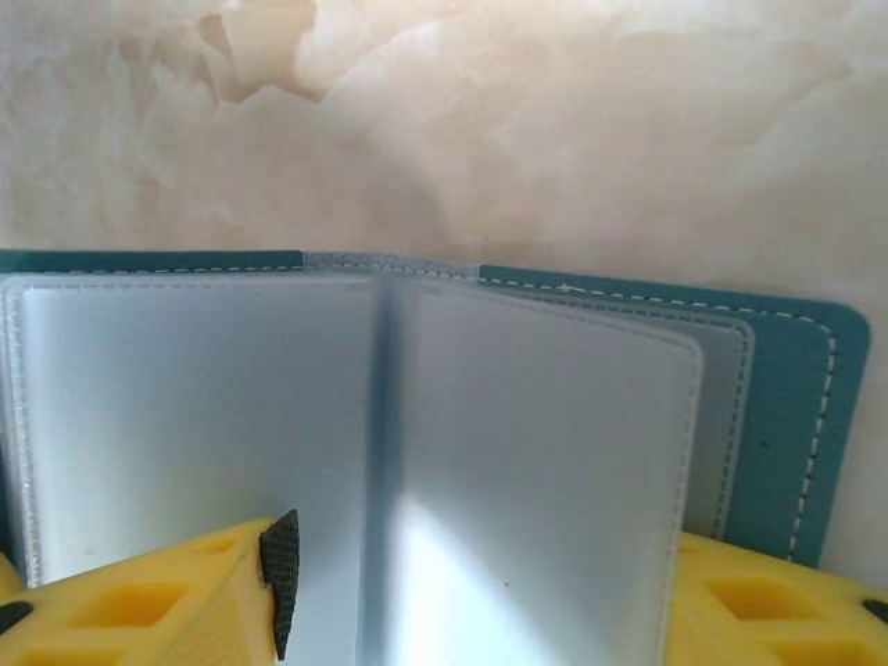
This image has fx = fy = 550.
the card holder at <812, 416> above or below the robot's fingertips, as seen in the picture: above
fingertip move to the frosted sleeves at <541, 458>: right by 1.2 cm, up by 2.6 cm, back by 0.9 cm
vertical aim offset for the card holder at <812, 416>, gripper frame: up by 2.9 cm
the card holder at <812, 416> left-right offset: right by 5.2 cm
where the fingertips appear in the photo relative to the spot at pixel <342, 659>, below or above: above
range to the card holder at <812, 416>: 7.7 cm
